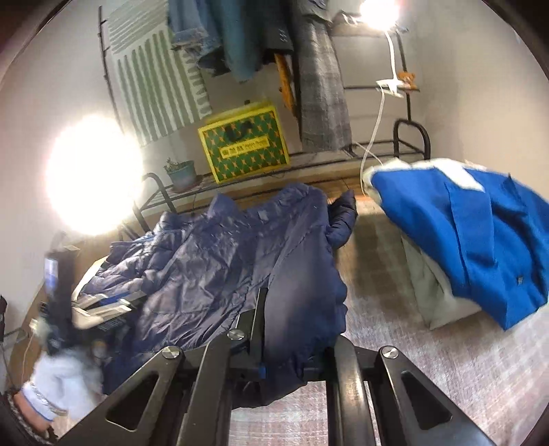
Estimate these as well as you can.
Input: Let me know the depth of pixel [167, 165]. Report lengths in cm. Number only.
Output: 96.2
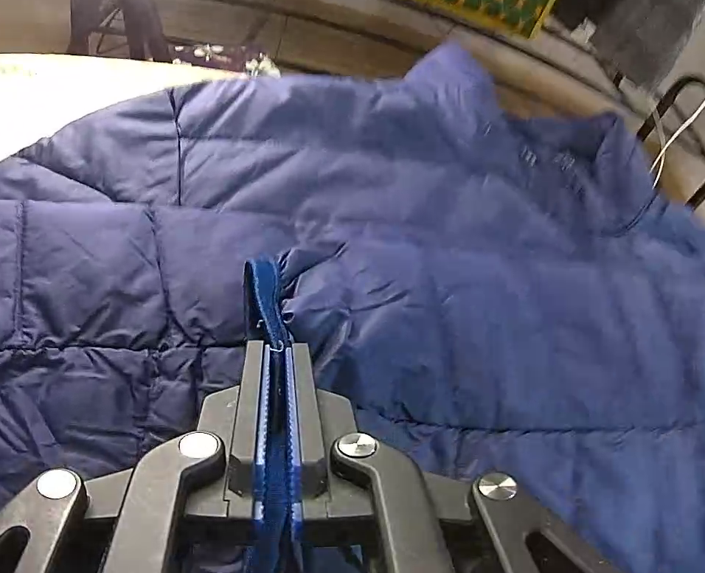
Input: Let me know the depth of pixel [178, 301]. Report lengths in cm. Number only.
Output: 15.5
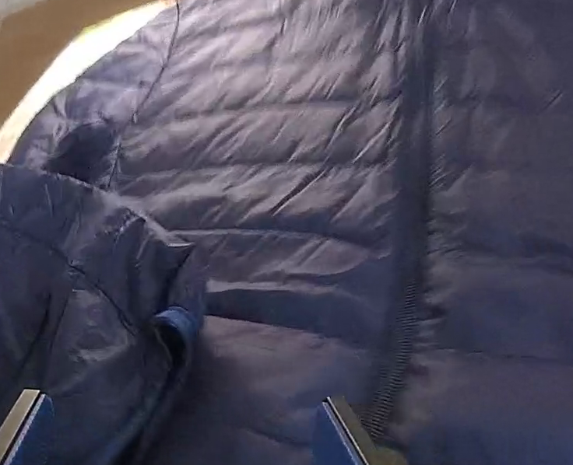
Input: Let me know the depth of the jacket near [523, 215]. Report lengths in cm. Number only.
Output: 20.0
